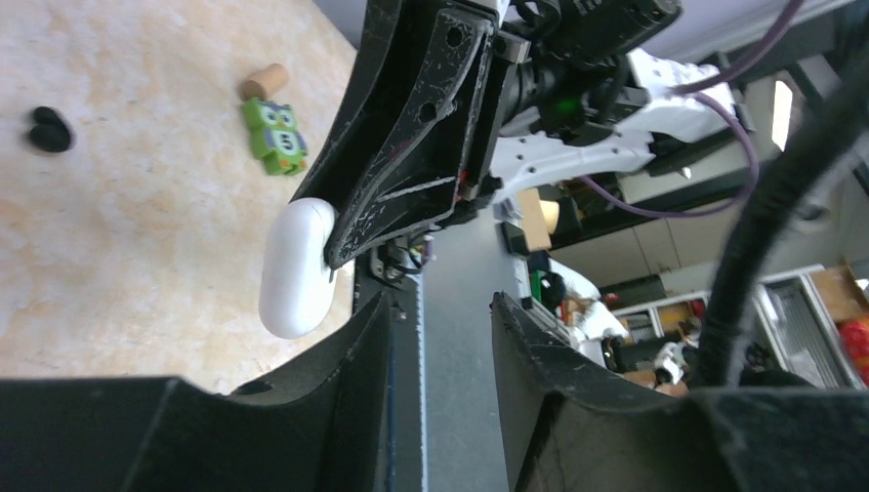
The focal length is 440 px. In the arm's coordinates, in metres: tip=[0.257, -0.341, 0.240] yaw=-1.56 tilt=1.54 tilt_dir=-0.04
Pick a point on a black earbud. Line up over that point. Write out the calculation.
Black earbud: pixel (49, 135)
Spot straight below the gripper: (114, 410)
Offset right in the picture ≈ -0.099 m
Offset up in the picture ≈ 0.129 m
Picture right, in the arm's axes = (cos(yaw), sin(yaw)) = (cos(-1.56), sin(-1.56)) = (0.011, -1.000)
Picture up, in the arm's axes = (-sin(yaw), cos(yaw)) = (1.000, 0.011)
Move = offset right · picture right + offset up · picture up = -0.099 · (0.011, -1.000) + 0.129 · (1.000, 0.011) = (0.128, 0.100) m
Target = tip + move = (0.257, -0.341) + (0.128, 0.100) = (0.385, -0.241) m
Distance to move = √(0.128² + 0.100²) = 0.162 m
Lined up before moving (within 0.02 m)? 0.162 ≥ 0.02, so no
